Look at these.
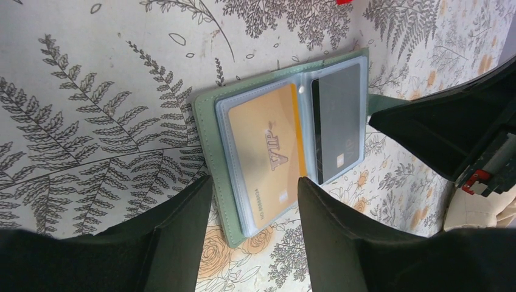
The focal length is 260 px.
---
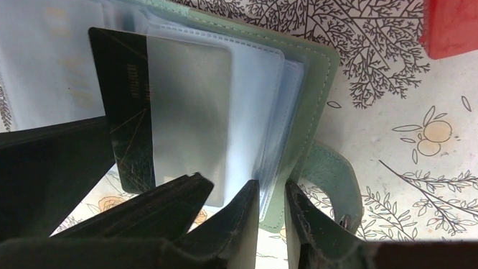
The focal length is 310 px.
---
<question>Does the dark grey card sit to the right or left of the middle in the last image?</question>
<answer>left</answer>
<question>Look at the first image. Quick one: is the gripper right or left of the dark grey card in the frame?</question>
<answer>left</answer>
